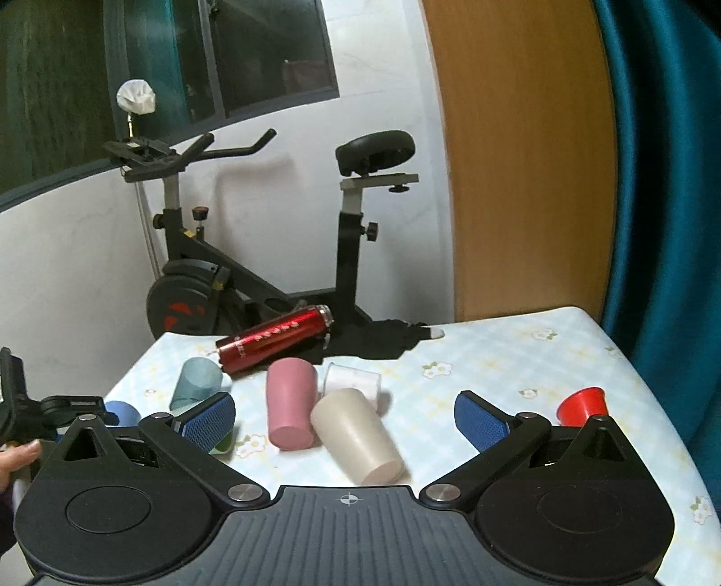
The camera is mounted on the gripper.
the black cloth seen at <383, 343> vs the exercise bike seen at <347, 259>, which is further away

The exercise bike is more distant.

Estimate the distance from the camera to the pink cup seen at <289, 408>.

Looks like 14.6 inches.

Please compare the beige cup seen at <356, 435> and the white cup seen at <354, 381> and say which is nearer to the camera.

The beige cup, by the look of it.

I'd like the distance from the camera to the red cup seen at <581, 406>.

I'd say 11.4 inches.

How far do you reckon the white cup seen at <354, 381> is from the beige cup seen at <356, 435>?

The distance is about 3.5 inches.

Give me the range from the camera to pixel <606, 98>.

Close to 14.0 inches.

